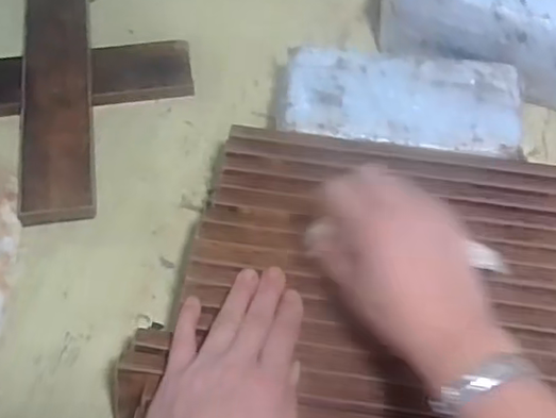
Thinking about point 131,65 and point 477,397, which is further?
point 131,65

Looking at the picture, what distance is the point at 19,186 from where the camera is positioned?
544mm

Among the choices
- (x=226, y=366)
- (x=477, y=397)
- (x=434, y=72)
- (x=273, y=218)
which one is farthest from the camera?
(x=434, y=72)

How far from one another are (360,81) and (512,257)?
195 millimetres

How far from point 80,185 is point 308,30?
29.7 cm

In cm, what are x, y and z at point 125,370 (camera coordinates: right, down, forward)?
(-10.1, 10.7, 43.9)

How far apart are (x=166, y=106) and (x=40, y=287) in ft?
0.674

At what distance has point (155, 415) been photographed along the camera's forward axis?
16.12 inches

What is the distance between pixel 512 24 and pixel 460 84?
73 millimetres

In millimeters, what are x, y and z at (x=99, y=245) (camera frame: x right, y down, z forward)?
(-149, 30, 547)

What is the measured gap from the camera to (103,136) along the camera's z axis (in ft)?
1.938

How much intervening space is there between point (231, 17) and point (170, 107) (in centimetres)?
13.7

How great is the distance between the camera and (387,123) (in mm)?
554

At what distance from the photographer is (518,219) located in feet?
1.681

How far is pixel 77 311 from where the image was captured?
0.519m

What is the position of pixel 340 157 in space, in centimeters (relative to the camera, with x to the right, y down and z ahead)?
(5.0, -4.1, 52.3)

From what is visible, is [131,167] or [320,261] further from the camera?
[131,167]

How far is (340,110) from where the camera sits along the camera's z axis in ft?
1.830

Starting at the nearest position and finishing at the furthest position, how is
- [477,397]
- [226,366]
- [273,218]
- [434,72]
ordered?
[477,397] → [226,366] → [273,218] → [434,72]

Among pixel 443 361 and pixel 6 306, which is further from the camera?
pixel 6 306

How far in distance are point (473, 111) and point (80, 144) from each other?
339 mm

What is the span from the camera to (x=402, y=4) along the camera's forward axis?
24.05 inches

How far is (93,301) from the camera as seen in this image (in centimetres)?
52.3
